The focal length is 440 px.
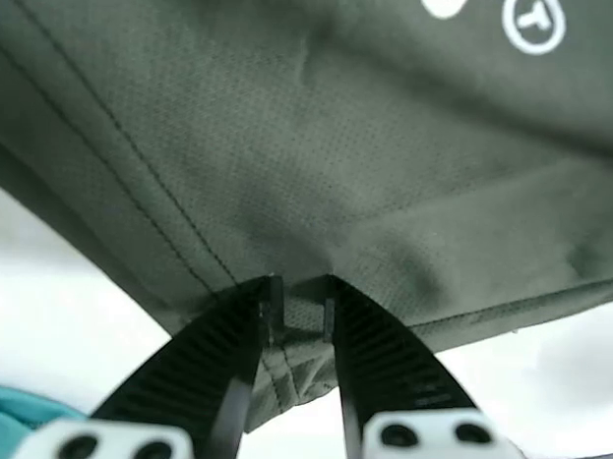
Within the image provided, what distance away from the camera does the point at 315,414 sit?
180 mm

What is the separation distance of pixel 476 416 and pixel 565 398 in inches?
6.15

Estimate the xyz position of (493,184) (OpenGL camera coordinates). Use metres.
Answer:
(0.047, 0.011, -0.114)

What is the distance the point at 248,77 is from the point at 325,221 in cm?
3.9

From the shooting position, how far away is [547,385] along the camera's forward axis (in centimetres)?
19.1

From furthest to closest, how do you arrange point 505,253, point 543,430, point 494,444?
point 543,430 → point 505,253 → point 494,444

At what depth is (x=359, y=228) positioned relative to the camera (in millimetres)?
114

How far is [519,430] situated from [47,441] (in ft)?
0.71

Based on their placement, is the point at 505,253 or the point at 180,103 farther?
the point at 505,253

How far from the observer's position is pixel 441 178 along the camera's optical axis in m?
0.11

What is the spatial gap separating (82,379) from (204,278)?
0.228ft

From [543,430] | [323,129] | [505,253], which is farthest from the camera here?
[543,430]

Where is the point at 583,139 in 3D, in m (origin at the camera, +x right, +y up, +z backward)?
(0.068, 0.022, -0.109)

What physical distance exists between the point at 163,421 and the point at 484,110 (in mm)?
93

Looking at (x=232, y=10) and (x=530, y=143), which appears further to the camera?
(x=530, y=143)

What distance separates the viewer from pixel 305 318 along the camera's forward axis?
0.13 m

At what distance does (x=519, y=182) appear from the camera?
115 mm

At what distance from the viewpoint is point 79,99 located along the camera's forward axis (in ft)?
0.28

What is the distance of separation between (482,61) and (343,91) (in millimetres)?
29

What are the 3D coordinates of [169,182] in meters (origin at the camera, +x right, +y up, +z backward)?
(-0.030, 0.011, -0.099)

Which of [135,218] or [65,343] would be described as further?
[65,343]

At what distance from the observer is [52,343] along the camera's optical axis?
13.5 centimetres

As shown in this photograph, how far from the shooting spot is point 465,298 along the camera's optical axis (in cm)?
13.2
